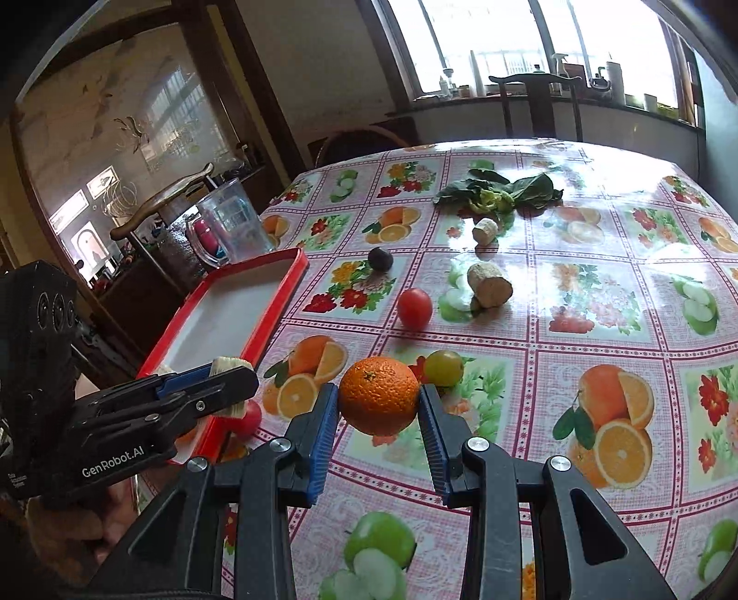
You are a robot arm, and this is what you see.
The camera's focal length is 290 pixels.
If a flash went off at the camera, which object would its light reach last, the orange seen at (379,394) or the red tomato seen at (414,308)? the red tomato
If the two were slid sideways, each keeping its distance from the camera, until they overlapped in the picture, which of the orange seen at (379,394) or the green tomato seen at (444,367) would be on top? the orange
